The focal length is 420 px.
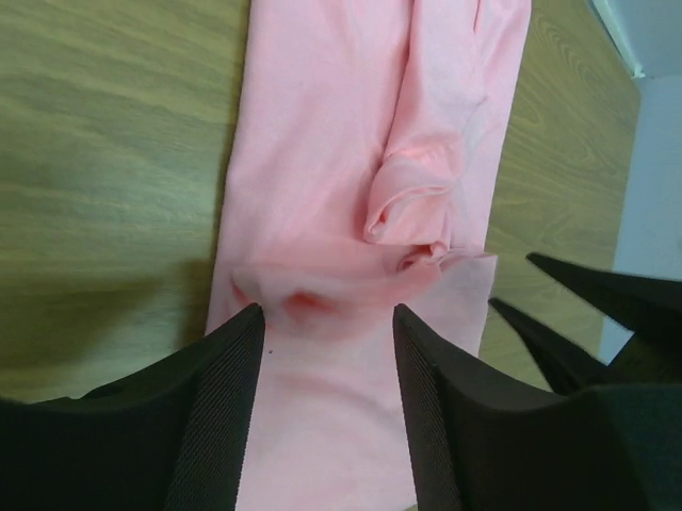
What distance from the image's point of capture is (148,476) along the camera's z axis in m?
0.08

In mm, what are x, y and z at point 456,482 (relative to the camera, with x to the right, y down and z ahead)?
(26, 51, 95)

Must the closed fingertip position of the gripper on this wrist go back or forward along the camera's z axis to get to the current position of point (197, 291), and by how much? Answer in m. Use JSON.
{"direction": "forward", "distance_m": 0.023}

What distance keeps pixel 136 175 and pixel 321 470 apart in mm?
187

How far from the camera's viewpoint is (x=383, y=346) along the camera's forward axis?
0.25 meters

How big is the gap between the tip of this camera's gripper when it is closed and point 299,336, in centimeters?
6.7

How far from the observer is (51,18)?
0.13m

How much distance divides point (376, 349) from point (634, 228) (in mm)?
600

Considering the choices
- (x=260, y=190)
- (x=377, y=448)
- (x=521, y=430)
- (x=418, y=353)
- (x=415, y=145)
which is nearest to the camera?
(x=521, y=430)

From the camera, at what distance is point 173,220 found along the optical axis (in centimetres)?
16.1

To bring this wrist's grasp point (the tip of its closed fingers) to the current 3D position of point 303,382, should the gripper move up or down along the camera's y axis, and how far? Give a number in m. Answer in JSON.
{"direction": "down", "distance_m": 0.048}

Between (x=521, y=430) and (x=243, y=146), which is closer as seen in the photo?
(x=521, y=430)

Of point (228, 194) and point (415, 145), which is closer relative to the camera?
point (228, 194)

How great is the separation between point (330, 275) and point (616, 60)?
53.0cm

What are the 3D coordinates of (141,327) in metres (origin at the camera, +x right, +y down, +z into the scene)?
(-0.078, 0.025, 0.158)

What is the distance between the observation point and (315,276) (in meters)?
0.21

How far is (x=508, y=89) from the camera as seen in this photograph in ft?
1.00

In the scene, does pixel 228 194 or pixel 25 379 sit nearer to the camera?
pixel 25 379

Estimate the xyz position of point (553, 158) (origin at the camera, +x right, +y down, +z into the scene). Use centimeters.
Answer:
(21.2, -10.5, 42.0)

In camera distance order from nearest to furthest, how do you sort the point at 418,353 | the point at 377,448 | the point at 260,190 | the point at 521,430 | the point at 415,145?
the point at 521,430 < the point at 418,353 < the point at 260,190 < the point at 415,145 < the point at 377,448

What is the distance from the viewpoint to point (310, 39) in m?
0.19

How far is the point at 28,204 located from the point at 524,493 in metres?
0.15

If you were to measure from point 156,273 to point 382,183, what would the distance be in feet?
0.39

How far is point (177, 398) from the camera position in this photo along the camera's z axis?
0.290ft

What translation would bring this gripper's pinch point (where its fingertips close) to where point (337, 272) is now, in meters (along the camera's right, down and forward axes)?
(0.002, -0.011, 0.075)

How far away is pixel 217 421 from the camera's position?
0.384 ft

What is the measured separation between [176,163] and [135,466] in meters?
0.12
